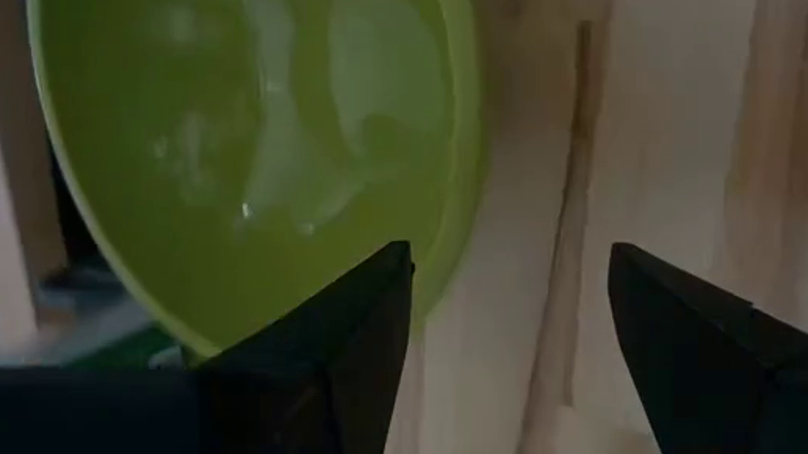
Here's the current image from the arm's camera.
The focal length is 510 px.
EE-frame delta to the green bowl at <256, 97>:
104 millimeters left, 15 millimeters up, 117 millimeters forward.
